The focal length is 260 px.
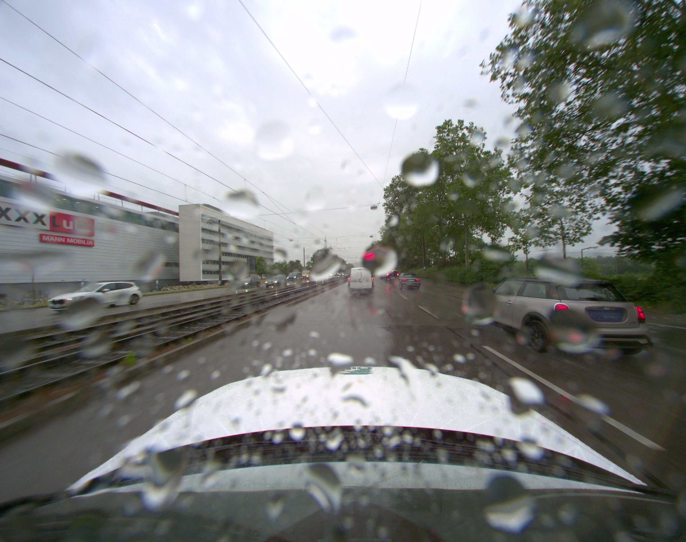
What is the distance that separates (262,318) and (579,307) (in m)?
7.81

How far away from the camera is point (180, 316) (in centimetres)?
1099

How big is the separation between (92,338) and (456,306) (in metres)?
12.7

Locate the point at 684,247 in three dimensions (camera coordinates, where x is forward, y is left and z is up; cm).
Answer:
(803, -1053, 69)

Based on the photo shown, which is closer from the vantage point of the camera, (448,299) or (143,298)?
(448,299)

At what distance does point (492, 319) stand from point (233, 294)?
19.0m

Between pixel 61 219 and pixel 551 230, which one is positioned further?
pixel 61 219

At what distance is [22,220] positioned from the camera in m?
53.6

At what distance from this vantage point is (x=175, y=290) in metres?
34.4

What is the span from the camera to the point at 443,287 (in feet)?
73.0

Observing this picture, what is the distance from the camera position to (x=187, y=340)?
6466 mm

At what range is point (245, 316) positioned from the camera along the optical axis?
10329 millimetres

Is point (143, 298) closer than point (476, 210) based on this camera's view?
Yes

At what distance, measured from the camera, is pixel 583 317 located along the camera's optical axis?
13.5 feet

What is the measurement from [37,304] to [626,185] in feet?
119

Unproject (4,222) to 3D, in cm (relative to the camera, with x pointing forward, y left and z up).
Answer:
(5092, 6813, 918)

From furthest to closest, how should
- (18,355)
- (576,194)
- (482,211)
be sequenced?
(482,211)
(576,194)
(18,355)

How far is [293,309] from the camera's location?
1046 cm

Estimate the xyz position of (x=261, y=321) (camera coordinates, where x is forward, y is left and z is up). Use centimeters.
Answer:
(794, 268, -158)

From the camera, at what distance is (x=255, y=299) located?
17.7 metres

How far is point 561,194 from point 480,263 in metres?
10.1

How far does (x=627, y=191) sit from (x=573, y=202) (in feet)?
7.86

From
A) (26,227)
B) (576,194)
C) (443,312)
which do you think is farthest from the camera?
(26,227)
